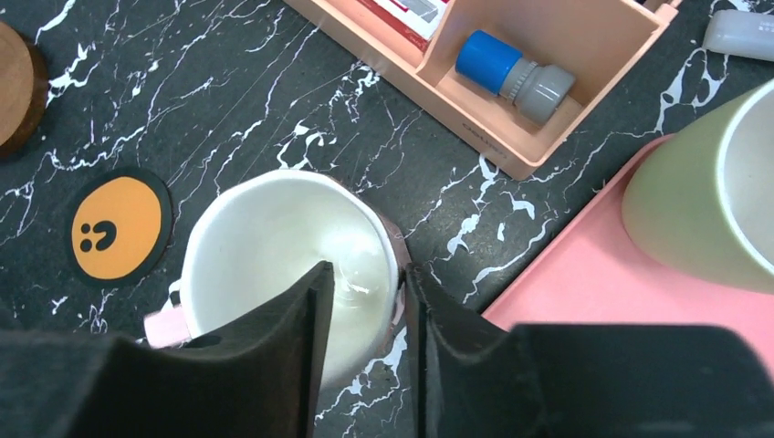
**Measured only along the gripper's pointing direction, how far away from the fingertips is the orange marked coaster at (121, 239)? Reply in plain English.**
3.5 in in the pointing direction.

**How far in the gripper's pointing direction does the pink cup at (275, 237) lie beyond the fingertips? Reply in plain English.**
0.7 in more.

**Should you shift left or right to be lined up with the pink cup? Reply in plain English.**
Left, that's it.

**left/right distance from the fingertips to the orange marked coaster
Reply in plain English.**
It comes to 7.0 in to the left.

